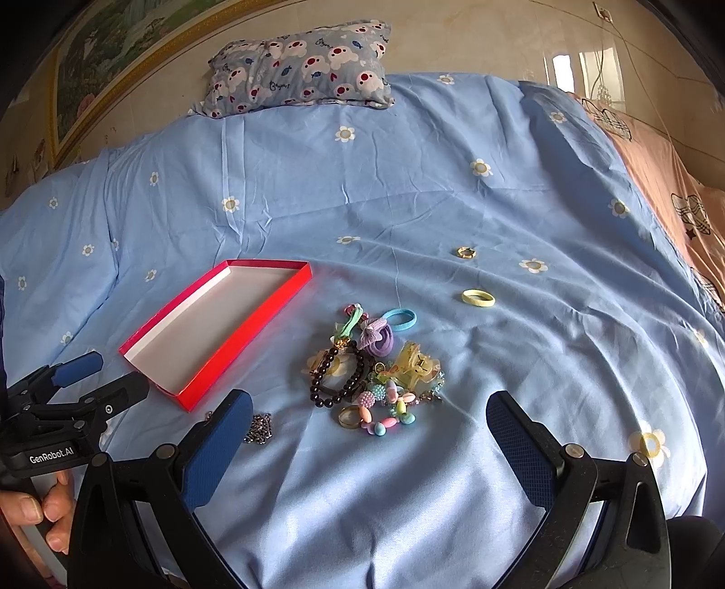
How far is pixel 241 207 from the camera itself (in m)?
0.586

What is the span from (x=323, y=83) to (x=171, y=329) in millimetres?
624

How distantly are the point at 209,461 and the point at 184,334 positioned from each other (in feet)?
1.216

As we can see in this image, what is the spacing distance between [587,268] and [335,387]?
44.9 cm

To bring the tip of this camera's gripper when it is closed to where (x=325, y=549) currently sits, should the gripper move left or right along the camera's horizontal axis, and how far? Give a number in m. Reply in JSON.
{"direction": "left", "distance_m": 0.028}

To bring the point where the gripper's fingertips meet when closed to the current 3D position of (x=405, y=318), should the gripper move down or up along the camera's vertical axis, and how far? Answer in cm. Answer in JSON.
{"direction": "up", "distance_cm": 2.8}

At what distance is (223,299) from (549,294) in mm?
482

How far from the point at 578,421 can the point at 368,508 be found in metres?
0.170

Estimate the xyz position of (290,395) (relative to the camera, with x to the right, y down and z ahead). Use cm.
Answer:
(-7.3, 7.9, 24.6)

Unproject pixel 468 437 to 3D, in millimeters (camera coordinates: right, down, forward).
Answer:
(69, 87, 169)

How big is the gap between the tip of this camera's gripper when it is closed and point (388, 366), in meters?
0.119

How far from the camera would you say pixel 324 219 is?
578mm

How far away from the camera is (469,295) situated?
31.7 cm

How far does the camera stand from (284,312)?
36.8 centimetres

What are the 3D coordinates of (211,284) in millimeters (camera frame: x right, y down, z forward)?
(-300, -52, 473)

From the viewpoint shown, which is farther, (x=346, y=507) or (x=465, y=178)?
(x=465, y=178)

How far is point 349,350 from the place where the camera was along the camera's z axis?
0.275m

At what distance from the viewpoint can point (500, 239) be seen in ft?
1.467

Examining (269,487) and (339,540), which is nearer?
(339,540)

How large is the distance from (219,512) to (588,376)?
324mm

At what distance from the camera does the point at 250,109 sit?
0.559 meters

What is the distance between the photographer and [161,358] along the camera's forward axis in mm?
317

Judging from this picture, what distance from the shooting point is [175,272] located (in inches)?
23.26

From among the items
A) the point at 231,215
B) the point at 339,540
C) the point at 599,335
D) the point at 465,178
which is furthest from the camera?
the point at 231,215

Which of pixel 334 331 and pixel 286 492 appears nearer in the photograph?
pixel 286 492

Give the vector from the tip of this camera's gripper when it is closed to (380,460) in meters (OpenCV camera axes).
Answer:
(0.007, 0.067, 0.045)

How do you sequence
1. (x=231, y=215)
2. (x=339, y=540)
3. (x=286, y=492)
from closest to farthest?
1. (x=339, y=540)
2. (x=286, y=492)
3. (x=231, y=215)
